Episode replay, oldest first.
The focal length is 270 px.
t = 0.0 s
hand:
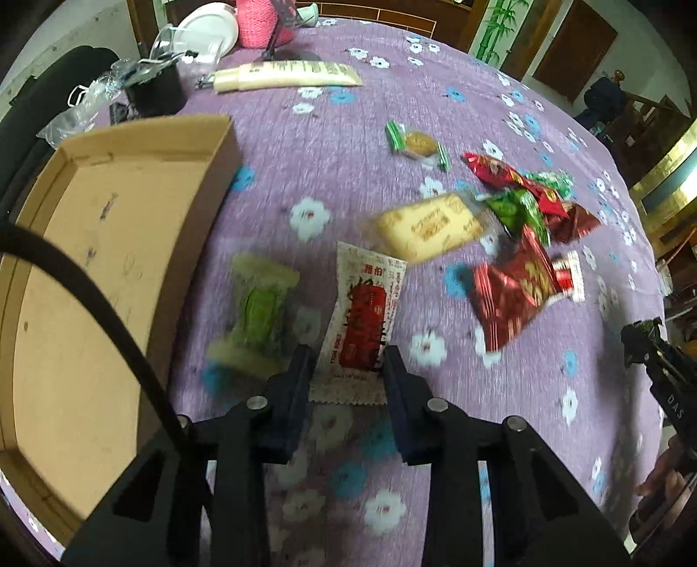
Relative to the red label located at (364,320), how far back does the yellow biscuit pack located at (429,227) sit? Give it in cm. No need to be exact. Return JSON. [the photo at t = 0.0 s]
{"result_cm": 3}
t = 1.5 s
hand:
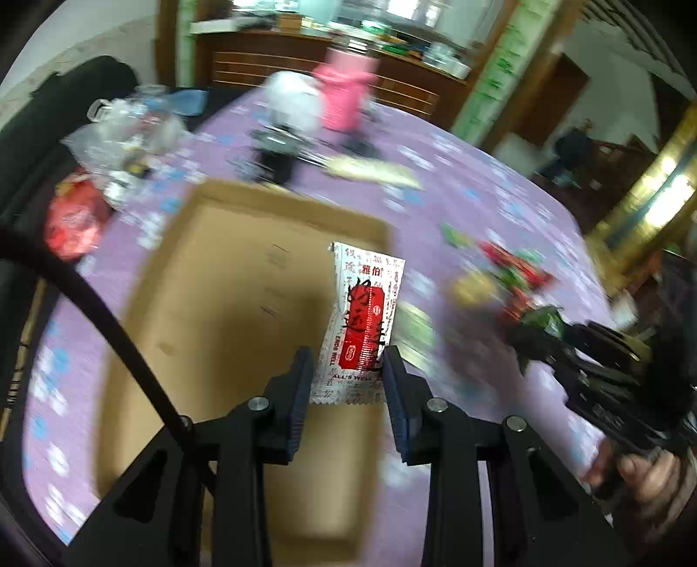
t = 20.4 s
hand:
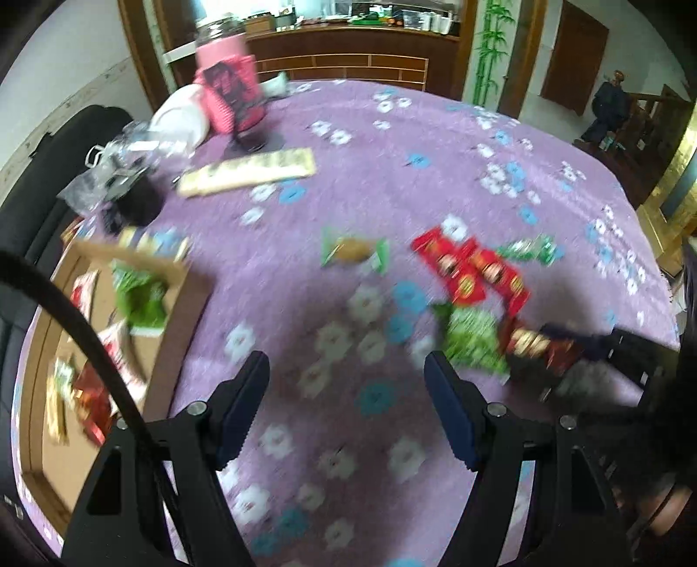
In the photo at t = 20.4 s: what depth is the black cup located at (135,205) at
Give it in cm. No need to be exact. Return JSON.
{"result_cm": 21}
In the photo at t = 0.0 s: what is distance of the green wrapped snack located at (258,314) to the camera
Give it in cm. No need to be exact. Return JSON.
{"result_cm": 11}
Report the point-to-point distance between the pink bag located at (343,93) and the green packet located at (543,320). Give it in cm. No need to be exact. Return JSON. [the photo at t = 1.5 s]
{"result_cm": 39}
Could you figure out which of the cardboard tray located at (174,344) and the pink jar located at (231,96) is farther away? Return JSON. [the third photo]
{"result": "pink jar"}
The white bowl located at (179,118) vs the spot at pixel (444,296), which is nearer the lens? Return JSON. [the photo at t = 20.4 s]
{"result": "spot at pixel (444,296)"}
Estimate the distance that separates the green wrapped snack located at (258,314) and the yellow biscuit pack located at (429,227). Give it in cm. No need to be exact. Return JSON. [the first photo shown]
{"result_cm": 10}
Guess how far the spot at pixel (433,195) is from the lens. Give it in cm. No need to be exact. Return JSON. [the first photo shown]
{"result_cm": 17}
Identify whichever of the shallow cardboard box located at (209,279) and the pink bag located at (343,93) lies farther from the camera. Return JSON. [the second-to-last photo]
{"result": "pink bag"}
